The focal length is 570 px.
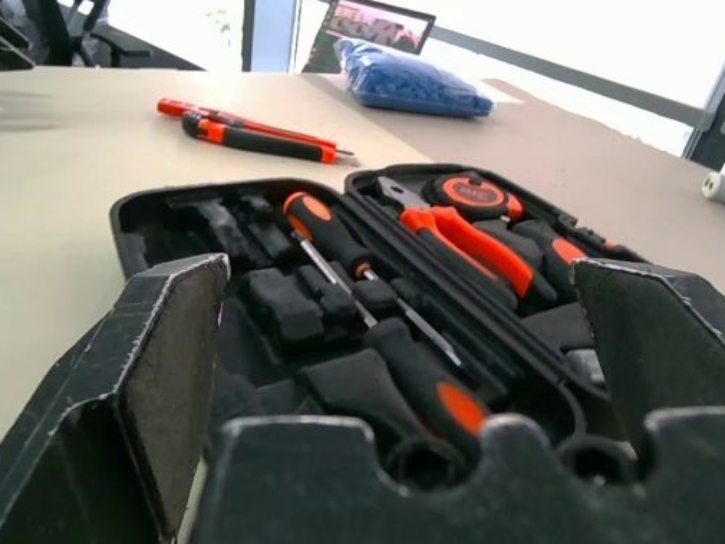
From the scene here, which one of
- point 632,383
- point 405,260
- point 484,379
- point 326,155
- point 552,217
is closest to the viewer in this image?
point 632,383

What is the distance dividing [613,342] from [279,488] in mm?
63

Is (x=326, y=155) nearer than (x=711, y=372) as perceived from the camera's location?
No

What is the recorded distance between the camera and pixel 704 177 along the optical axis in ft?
2.126

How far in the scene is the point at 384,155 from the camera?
53.0 cm

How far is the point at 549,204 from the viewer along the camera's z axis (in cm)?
40.6

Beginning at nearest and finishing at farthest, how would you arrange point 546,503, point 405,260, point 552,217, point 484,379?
point 546,503, point 484,379, point 405,260, point 552,217

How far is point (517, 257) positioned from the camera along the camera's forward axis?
326 millimetres

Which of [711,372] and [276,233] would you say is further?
[276,233]

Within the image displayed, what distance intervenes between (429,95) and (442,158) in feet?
0.463

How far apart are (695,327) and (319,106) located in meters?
0.614

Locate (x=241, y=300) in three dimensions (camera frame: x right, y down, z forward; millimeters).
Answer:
(-60, 14, 282)

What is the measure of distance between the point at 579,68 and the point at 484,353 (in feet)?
2.601

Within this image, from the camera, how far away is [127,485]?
0.211ft

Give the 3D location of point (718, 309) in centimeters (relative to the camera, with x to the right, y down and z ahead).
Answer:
(4.3, 0.5, 6.9)

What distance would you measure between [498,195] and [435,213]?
0.076 meters

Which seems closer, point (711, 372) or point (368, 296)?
point (711, 372)

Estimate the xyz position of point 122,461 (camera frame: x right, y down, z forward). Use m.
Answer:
(-0.026, 0.021, 0.062)

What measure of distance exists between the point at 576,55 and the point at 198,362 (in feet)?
3.161

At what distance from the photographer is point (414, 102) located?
0.657 m

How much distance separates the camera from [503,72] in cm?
99.7

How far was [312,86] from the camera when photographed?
71.9 cm

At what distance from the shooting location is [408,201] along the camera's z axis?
0.373m
